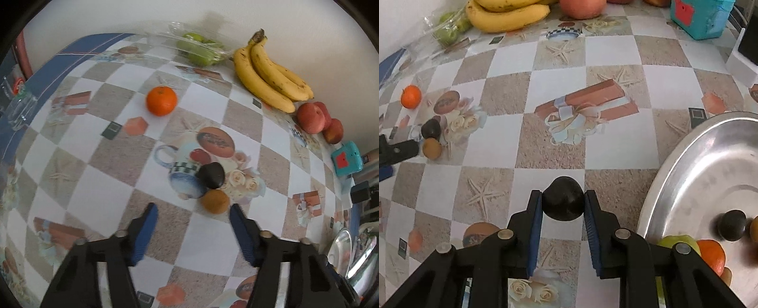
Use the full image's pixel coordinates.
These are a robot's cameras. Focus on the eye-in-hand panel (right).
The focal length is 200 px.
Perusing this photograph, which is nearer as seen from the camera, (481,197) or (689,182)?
(689,182)

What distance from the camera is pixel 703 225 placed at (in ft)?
0.449

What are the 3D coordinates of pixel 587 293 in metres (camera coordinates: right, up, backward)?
(0.017, -0.113, -0.134)

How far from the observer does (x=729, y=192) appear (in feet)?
0.462

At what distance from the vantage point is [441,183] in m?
0.195

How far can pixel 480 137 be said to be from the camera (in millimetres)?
209

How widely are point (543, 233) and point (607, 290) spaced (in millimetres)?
72

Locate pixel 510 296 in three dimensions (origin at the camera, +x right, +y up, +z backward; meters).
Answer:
(-0.049, -0.127, -0.141)

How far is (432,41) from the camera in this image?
1.162ft

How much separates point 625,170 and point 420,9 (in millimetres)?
609

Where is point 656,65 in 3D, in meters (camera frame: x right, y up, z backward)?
(0.105, 0.102, -0.204)

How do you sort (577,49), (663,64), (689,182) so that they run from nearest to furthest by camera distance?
1. (689,182)
2. (663,64)
3. (577,49)

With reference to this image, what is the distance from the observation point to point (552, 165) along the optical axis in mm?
182

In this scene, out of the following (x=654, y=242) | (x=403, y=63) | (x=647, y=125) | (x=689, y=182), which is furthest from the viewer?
(x=403, y=63)

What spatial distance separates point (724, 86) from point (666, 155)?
5.11 inches

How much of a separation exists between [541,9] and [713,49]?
0.267 meters

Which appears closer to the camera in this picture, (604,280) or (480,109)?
(604,280)

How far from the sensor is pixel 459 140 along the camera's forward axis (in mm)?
214

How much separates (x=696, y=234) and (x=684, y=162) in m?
0.064

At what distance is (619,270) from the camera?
0.229 feet

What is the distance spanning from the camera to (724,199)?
140 mm

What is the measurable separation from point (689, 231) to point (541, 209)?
0.123m

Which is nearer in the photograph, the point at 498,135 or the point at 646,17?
the point at 498,135
